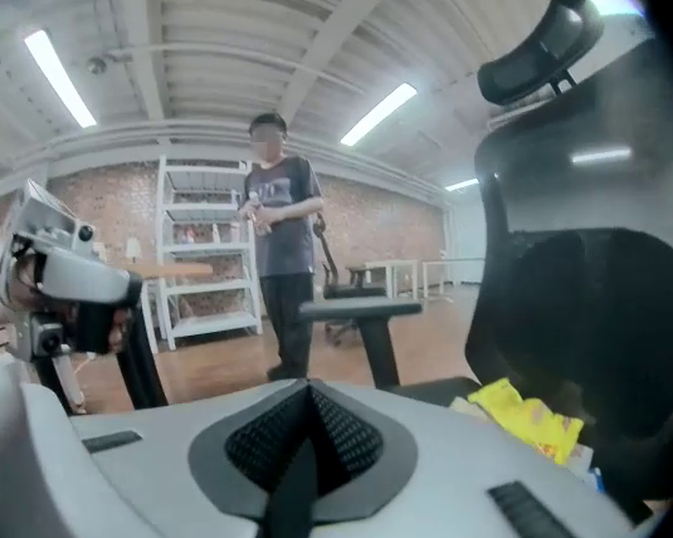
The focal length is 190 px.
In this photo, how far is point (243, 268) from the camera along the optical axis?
2.276 metres

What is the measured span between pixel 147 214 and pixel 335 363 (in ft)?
8.841

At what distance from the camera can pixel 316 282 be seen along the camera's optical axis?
2.866m

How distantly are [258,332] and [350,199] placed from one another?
104.50 inches

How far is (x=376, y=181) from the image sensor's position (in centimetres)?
368.1

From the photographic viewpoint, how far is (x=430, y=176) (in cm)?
399.6

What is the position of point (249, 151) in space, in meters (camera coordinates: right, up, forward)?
(-1.225, 1.760, 2.378)

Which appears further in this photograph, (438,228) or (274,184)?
(438,228)

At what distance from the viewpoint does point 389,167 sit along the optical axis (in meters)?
3.281

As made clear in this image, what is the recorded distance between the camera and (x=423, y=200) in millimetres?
4596

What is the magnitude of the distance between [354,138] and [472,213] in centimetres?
372.6

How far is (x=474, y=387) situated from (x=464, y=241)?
5.284m

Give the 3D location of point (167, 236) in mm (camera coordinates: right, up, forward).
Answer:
(-1944, 409, 1700)

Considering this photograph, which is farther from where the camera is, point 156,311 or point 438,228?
point 438,228

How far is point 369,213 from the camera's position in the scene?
353.7 centimetres

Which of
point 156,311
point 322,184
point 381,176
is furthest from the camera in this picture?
point 381,176

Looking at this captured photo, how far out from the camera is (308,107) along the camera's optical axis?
2158 millimetres

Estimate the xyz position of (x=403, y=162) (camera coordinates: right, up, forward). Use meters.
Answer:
(1.449, 2.252, 3.734)

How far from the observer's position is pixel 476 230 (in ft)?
13.739

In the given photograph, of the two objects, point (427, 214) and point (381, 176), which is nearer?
point (381, 176)

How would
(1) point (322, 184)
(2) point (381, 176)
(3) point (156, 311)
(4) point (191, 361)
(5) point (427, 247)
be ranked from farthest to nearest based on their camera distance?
1. (5) point (427, 247)
2. (2) point (381, 176)
3. (1) point (322, 184)
4. (3) point (156, 311)
5. (4) point (191, 361)

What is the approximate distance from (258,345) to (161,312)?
123.1 cm

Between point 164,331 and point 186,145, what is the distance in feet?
8.053
